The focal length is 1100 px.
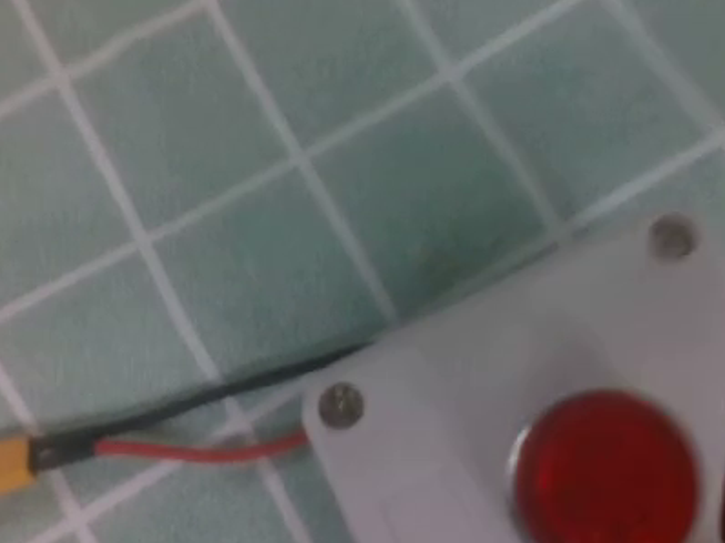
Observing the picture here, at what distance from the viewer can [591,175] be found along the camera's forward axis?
25.6cm

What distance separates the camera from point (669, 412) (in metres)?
0.170

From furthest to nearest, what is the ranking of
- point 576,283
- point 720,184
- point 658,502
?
point 720,184, point 576,283, point 658,502

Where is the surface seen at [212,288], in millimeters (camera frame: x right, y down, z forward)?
(-36, 4, 262)

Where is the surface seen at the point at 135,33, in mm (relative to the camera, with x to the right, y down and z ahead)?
(-58, -61, 281)

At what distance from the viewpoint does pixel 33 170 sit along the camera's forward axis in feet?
0.902

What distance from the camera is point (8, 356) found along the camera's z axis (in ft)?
0.877

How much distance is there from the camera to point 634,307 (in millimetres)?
175

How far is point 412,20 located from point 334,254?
0.063 m

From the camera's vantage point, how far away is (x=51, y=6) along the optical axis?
28.6 centimetres

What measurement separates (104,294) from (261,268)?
0.125 feet

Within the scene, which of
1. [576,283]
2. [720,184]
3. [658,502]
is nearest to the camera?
[658,502]

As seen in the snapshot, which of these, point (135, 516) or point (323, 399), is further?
point (135, 516)

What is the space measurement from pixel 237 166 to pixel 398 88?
0.044m

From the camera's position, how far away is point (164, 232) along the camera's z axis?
0.266 meters

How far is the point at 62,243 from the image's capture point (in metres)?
0.269

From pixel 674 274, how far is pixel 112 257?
14.3 cm

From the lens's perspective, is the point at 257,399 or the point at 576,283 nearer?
the point at 576,283

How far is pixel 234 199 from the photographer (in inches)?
10.47

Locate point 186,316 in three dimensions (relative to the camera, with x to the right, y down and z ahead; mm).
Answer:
(-41, 11, 261)

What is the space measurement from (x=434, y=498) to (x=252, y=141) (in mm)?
124

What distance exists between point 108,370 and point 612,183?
0.415ft
